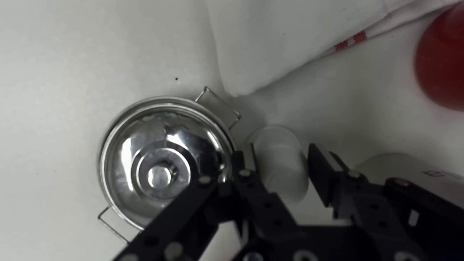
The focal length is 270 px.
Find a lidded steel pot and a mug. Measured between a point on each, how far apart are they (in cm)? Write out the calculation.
Lidded steel pot: at (163, 170), depth ~ 17.1 cm
Mug: at (443, 59), depth ~ 17.1 cm
Offset across the image ~ 19.4 cm
Depth offset = 17.1 - 17.1 = 0.0 cm
Total distance = sqrt(offset across the image**2 + depth offset**2) = sqrt(19.4**2 + 0.0**2) = 19.4 cm
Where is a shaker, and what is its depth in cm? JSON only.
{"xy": [284, 168], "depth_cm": 15.0}
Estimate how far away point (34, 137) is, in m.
0.223
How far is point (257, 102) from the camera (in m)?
0.211
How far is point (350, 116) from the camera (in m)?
0.212
